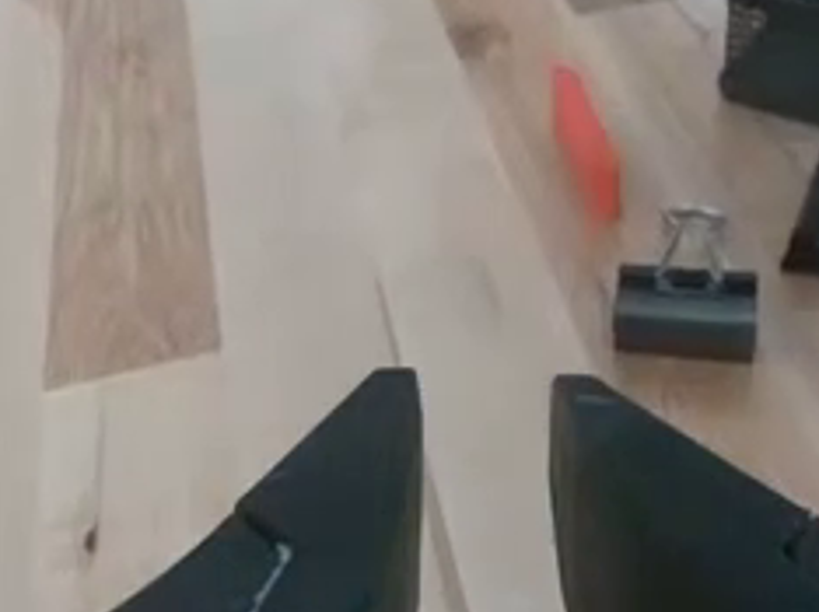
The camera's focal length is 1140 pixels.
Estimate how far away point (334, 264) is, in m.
0.308
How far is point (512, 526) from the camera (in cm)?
24.0
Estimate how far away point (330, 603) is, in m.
0.063
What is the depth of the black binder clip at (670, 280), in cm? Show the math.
Real size ≈ 3.2 cm
Edges: (619, 276), (759, 288)
Apparent size = √((759 - 619)² + (288 - 276)²) = 141 px
Distance = focal length × real size / apparent size = 1140 × 3.2 / 141 = 25.9 cm
